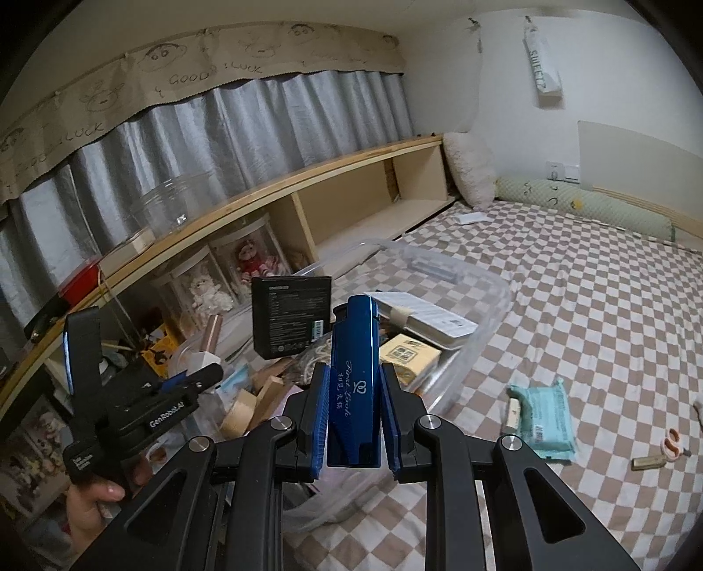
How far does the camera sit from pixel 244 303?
680mm

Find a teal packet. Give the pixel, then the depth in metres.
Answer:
[545, 413], 0.289 metres

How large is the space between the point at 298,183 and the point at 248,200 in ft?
0.43

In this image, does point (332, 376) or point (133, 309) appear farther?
point (133, 309)

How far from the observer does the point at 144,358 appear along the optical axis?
0.48 meters

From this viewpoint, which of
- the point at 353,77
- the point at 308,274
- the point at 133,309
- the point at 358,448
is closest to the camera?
the point at 358,448

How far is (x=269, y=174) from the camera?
2.662 feet

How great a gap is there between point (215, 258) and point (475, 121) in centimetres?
126.0

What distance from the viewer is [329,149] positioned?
94.6cm

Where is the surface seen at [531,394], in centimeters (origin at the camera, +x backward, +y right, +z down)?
(-32.4, 26.4, 13.7)

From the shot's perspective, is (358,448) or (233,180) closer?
(358,448)

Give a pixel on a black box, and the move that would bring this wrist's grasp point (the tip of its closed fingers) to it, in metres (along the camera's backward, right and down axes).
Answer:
(291, 319), offset (-0.201, -0.079, -0.015)

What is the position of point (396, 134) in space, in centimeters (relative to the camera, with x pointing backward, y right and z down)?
(-114.1, 20.6, -82.6)

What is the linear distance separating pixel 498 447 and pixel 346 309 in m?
0.09

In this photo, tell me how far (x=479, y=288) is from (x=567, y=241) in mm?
669

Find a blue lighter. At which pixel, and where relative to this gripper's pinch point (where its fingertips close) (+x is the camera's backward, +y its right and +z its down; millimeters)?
(354, 378), offset (21, -1, -5)

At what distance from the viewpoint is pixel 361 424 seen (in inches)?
3.86

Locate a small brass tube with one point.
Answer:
[648, 462]

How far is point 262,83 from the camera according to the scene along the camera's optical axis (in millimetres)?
671

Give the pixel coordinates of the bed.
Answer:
[593, 316]

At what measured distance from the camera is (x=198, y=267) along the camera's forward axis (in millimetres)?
575

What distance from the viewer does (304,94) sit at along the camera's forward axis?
79.1cm
